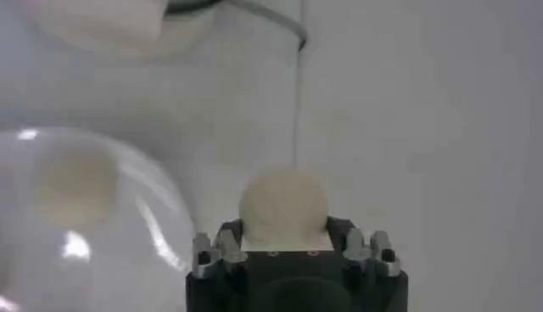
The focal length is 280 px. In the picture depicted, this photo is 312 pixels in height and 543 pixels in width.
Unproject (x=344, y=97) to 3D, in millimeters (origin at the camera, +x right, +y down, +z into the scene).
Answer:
(117, -107, 474)

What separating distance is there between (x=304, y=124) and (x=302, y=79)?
7.6 centimetres

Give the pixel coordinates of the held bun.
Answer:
[282,208]

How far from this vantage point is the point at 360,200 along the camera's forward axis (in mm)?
477

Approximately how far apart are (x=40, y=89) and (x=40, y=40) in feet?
0.189

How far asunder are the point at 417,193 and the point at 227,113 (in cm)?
39.3

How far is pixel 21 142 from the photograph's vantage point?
30.1cm

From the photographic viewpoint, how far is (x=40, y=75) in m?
0.322

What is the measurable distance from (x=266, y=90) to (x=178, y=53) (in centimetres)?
14.5

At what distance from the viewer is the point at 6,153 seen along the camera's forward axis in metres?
0.296

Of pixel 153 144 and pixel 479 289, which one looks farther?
pixel 479 289

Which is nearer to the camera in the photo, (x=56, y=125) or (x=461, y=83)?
(x=56, y=125)

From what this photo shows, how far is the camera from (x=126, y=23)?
0.302 m

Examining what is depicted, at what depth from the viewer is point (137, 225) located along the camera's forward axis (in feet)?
1.179

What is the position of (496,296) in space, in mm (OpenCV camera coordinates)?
(517, 314, 648)

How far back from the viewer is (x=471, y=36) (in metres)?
0.627

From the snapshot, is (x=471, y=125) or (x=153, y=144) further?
(x=471, y=125)

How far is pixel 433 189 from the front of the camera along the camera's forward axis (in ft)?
1.860
